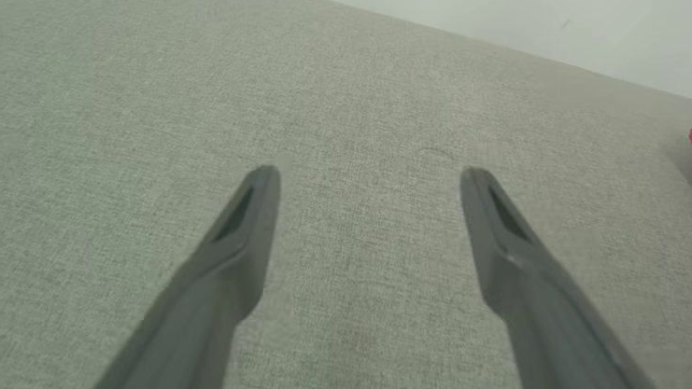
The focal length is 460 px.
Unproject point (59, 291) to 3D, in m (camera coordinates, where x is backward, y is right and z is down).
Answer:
(-0.184, -0.112, 0.038)

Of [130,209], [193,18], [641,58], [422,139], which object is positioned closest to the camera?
[130,209]

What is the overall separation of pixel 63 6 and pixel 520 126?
35.2cm

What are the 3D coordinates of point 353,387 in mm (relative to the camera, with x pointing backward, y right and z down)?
(-183, 3, 72)

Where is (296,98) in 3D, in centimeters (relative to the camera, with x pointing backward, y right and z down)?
(-28.3, -3.0, -6.1)

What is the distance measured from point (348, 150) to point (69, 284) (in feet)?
0.477

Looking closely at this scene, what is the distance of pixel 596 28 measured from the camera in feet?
1.930

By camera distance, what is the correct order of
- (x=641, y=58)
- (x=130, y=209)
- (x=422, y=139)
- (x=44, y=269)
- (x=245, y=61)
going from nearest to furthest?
1. (x=44, y=269)
2. (x=130, y=209)
3. (x=422, y=139)
4. (x=245, y=61)
5. (x=641, y=58)

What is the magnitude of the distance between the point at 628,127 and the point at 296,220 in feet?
0.910

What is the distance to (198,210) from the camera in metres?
0.216

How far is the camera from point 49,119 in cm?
23.9

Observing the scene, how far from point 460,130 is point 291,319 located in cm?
16.2

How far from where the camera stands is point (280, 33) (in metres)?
0.345

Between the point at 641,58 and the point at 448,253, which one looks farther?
the point at 641,58

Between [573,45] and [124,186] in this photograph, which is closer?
[124,186]

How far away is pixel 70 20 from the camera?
0.319 m

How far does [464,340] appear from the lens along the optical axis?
0.651 ft

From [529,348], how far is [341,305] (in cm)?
13.0

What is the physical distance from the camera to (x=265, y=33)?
341 mm

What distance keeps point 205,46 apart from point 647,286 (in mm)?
304

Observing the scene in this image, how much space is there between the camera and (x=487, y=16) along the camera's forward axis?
0.595m

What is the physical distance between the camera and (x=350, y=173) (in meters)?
0.245
